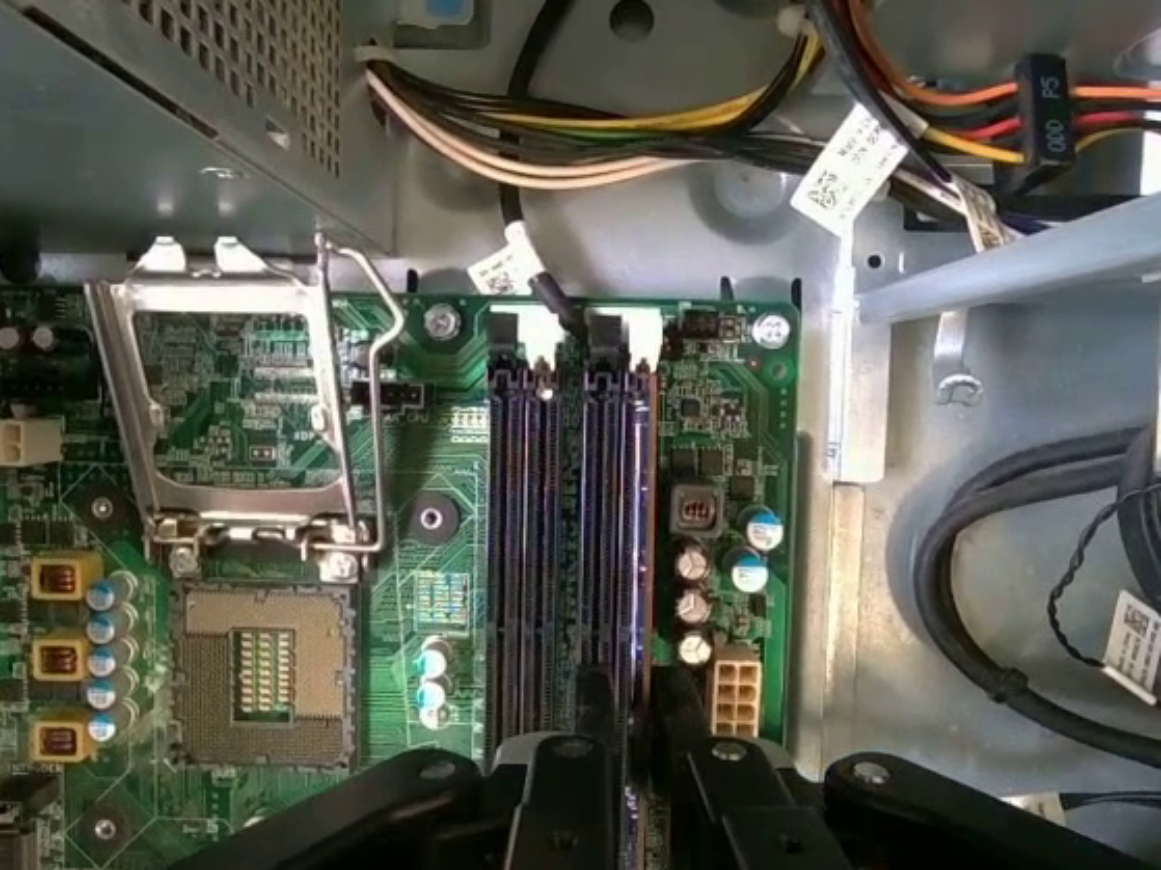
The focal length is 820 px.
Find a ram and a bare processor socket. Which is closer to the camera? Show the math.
Ram: at (644, 551), depth ≈ 16.3 cm
Bare processor socket: at (264, 671), depth ≈ 18.4 cm
Depths: 16.3 < 18.4
Answer: ram
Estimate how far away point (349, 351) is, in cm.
17.1
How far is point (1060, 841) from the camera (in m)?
0.087
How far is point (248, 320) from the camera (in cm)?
18.1
